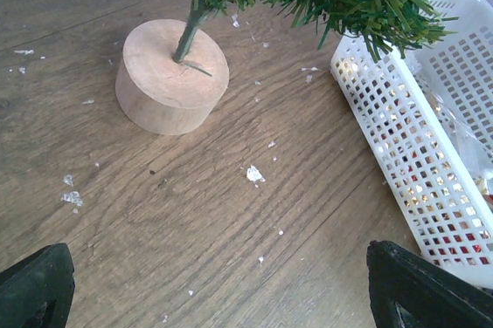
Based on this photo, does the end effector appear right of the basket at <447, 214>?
no
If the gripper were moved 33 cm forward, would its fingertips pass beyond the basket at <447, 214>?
yes
